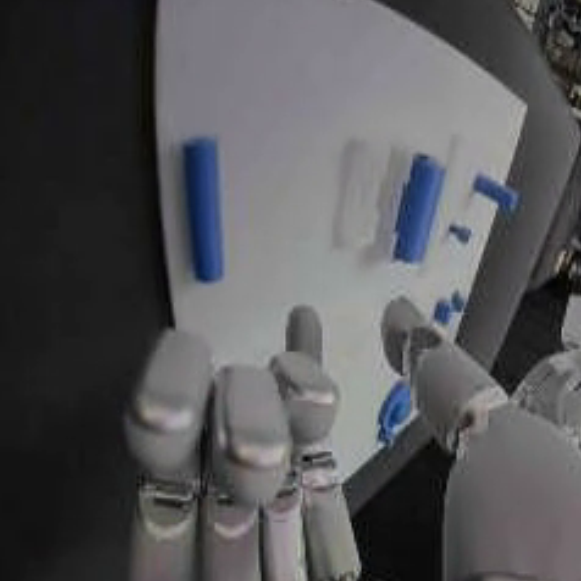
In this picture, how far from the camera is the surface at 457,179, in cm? The camera is 25.8 cm from the surface at 457,179.
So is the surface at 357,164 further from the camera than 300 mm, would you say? nope
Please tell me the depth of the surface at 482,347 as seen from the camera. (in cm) That's 55.6 cm.
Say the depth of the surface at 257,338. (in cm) The camera is 19.5 cm from the surface at 257,338.
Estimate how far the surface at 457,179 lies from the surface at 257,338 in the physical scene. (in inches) My estimate is 7.9 in.
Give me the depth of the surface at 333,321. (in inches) Its depth is about 9.2 in.
